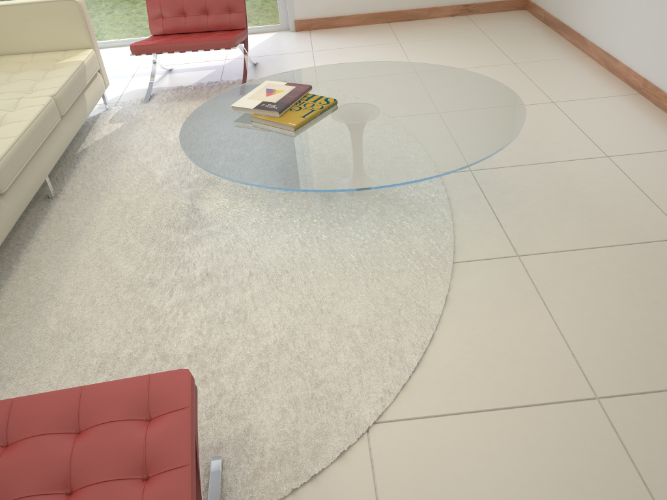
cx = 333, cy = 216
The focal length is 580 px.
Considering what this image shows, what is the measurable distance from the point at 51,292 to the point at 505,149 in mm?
2265

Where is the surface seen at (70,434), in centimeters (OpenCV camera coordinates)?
(-61, 50, 133)

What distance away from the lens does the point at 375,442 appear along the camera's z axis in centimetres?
167

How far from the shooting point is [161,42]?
3.74 metres

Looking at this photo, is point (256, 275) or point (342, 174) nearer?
point (342, 174)

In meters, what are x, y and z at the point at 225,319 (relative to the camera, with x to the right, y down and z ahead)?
(-0.40, 0.38, 2.12)

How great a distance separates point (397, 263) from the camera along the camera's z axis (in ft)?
7.55

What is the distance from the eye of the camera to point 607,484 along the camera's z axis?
4.96ft

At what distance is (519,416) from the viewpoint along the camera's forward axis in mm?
1701

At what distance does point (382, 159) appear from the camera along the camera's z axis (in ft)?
7.29

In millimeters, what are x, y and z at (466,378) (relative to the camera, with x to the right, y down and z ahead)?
(421, 516, 1830)

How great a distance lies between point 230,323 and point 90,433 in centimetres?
81

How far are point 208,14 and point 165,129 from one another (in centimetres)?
105

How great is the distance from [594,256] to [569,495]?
3.45 ft

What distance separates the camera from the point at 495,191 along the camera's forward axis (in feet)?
8.93

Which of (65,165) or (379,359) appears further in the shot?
(65,165)

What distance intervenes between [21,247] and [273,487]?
1.72 meters

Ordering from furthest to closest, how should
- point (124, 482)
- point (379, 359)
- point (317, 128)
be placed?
point (317, 128)
point (379, 359)
point (124, 482)

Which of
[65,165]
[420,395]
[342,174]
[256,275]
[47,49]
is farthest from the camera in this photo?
[47,49]

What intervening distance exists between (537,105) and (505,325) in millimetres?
1896

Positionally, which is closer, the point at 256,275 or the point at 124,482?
the point at 124,482

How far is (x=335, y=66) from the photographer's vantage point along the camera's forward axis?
10.2 ft

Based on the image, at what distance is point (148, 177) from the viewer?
3069mm
